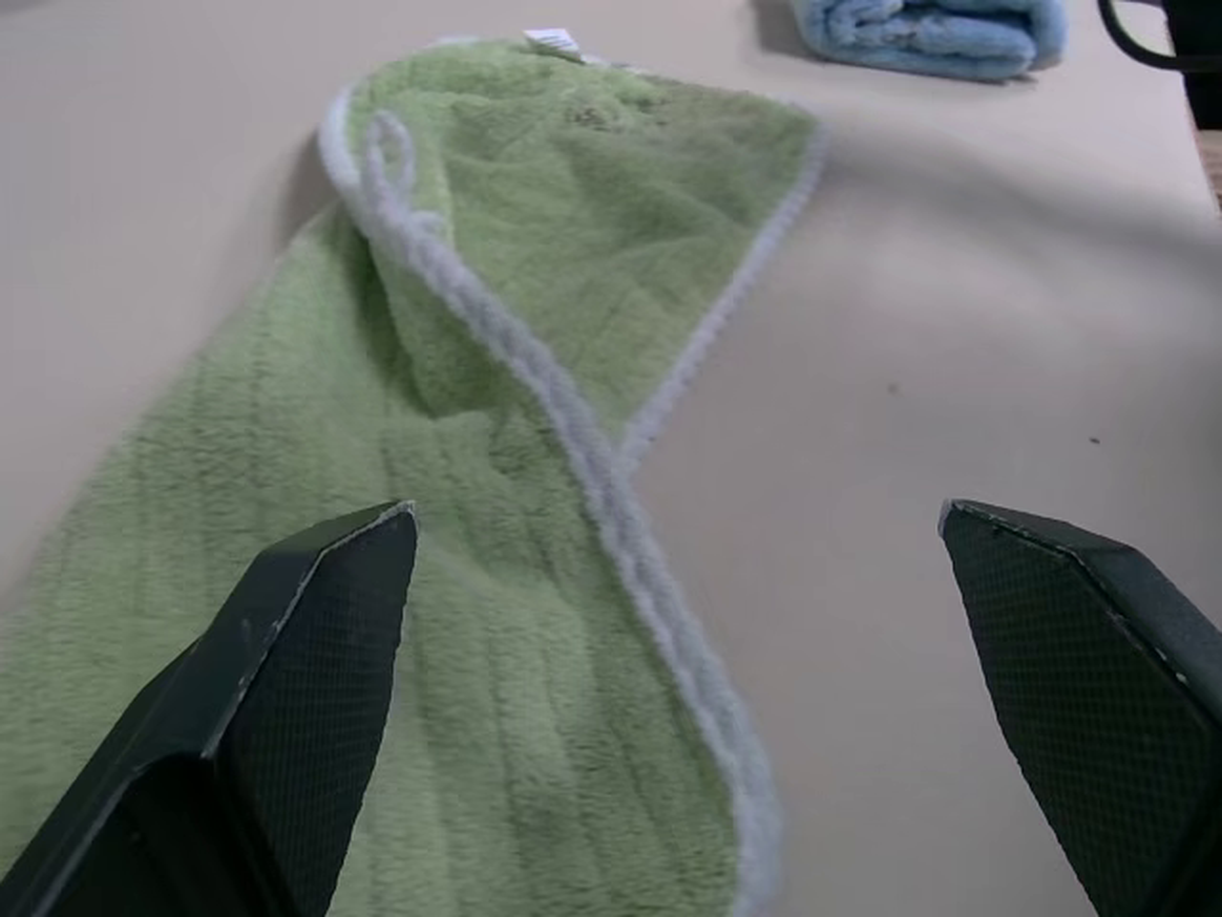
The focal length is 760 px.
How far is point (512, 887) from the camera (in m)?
0.121
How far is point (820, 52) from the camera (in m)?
0.428
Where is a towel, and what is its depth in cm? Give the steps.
Location: (961, 39)
Endpoints: (806, 41), (1064, 41)
Size in pixels = 1064 - 806 = 258 px
True size: about 14.6 cm
Distance from the camera = focal length * true size / size in pixels = 760 * 14.6 / 258 = 43.0 cm
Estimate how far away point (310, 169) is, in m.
0.283
